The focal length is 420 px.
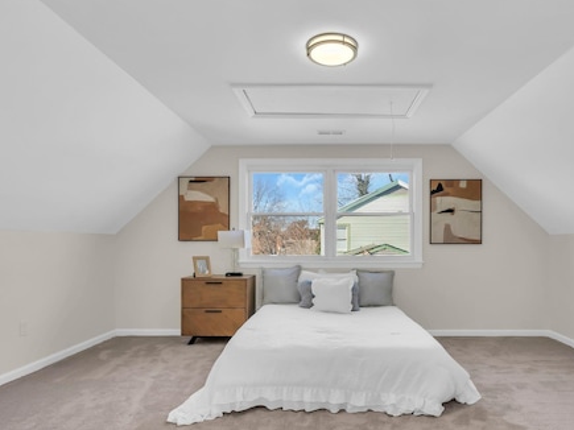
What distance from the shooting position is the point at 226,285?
443cm

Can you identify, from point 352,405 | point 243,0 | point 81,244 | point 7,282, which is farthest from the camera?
point 81,244

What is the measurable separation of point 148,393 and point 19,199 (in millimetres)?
1707

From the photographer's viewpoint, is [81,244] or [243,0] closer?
[243,0]

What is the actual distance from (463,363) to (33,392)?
11.2 ft

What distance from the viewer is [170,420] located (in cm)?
252

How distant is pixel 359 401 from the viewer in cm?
258

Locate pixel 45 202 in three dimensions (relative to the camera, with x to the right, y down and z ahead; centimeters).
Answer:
(-191, -9, 357)

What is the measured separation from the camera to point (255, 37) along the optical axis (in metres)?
2.46

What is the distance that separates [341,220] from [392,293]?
1058 mm

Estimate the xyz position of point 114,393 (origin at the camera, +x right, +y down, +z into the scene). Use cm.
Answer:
(-122, 129, 305)

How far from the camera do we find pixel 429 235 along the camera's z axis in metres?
4.68

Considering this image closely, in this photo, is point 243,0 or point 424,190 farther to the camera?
point 424,190

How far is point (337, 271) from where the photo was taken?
479cm

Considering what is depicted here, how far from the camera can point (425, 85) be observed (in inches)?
119

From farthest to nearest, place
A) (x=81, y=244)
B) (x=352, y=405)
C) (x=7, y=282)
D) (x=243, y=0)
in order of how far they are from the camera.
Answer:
(x=81, y=244), (x=7, y=282), (x=352, y=405), (x=243, y=0)

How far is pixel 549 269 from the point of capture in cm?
447

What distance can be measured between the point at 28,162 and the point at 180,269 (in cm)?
224

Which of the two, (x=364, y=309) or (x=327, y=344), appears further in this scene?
(x=364, y=309)

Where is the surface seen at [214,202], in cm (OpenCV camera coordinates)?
(-82, -13, 498)

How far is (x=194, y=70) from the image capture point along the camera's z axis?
293 cm

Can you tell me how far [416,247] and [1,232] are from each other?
154 inches

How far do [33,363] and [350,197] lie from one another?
3.49 meters
